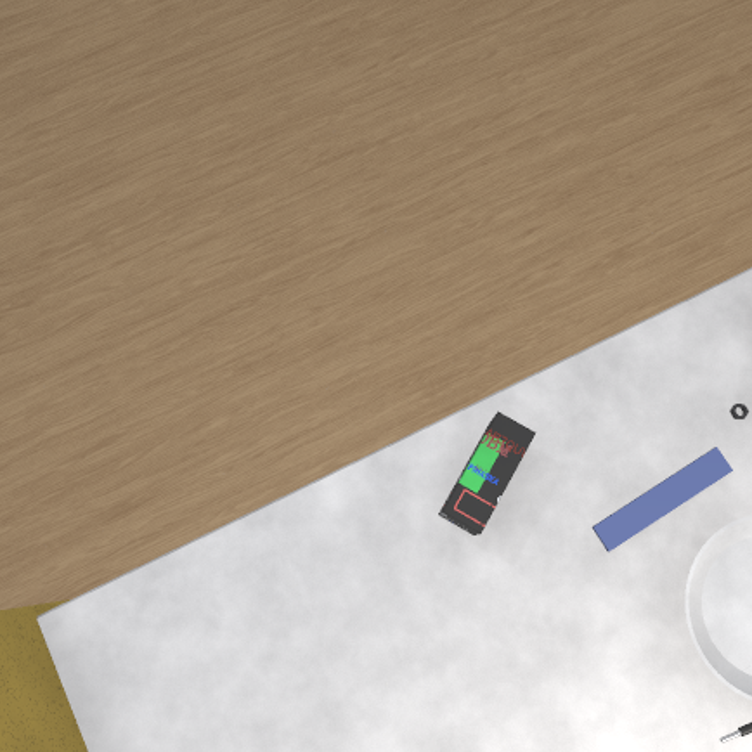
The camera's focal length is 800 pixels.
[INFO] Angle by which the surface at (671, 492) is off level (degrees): 0
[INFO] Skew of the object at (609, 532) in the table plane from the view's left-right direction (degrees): 31
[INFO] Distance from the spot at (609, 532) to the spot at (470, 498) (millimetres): 139
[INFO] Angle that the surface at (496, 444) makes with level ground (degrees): 0
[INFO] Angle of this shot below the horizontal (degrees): 78
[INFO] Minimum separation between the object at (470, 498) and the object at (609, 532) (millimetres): 86
